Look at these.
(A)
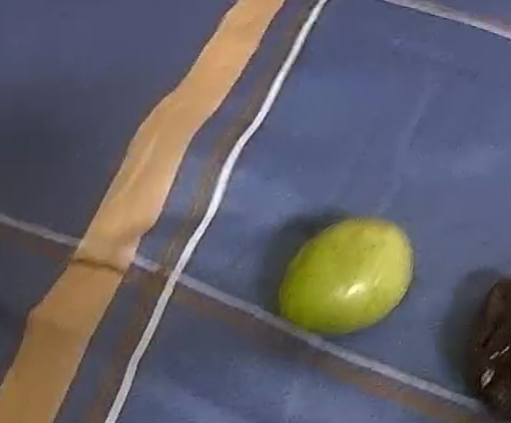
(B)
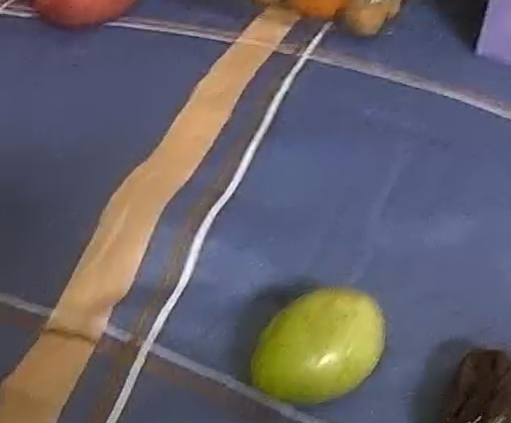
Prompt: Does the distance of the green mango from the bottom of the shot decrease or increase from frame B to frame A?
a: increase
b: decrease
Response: a: increase

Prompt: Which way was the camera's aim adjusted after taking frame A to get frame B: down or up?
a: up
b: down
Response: a: up

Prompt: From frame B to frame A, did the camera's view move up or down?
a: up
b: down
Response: b: down

